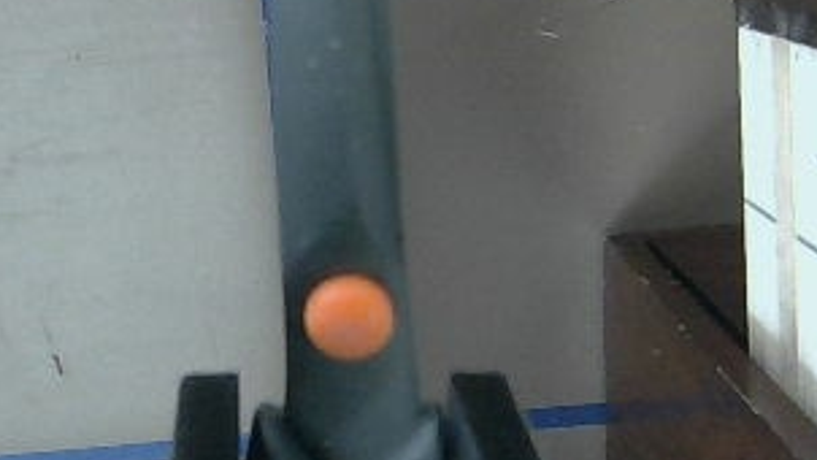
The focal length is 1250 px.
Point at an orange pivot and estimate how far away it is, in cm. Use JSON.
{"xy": [350, 307], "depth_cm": 14.3}
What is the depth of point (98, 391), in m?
0.524
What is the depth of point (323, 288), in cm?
14.3
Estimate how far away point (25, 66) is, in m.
0.494
